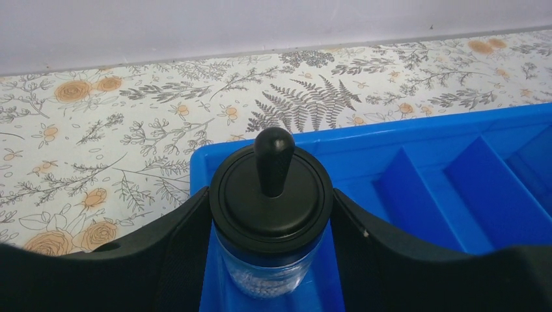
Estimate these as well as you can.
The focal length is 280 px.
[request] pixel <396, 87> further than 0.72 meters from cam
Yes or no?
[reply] no
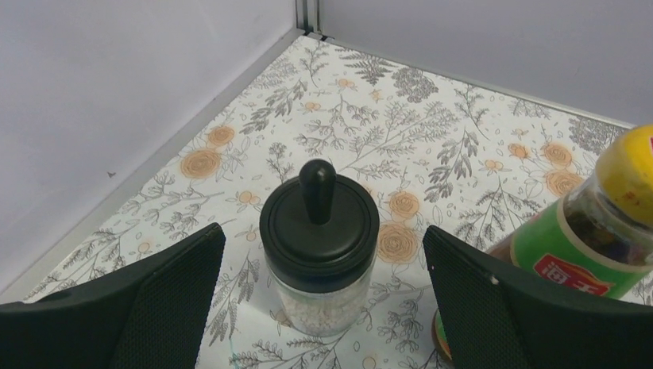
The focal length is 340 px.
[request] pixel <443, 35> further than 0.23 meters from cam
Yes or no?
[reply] yes
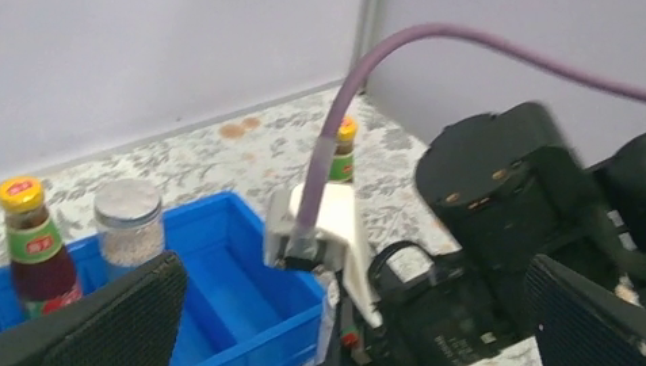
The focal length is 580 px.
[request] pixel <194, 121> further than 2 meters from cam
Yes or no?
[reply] no
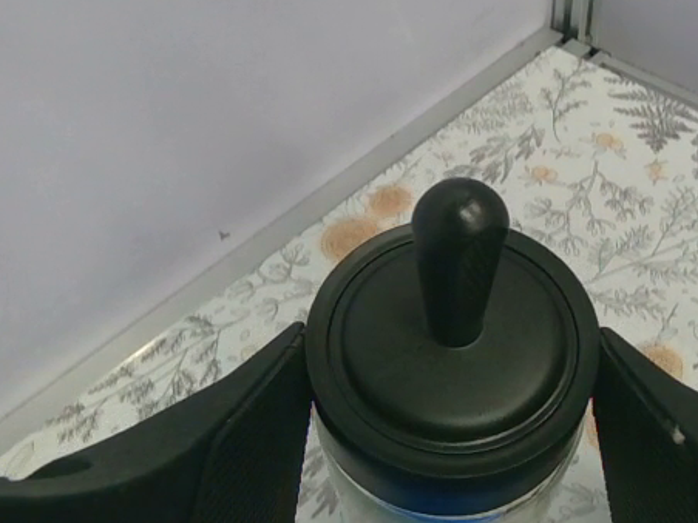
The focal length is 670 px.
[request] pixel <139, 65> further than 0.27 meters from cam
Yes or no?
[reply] yes
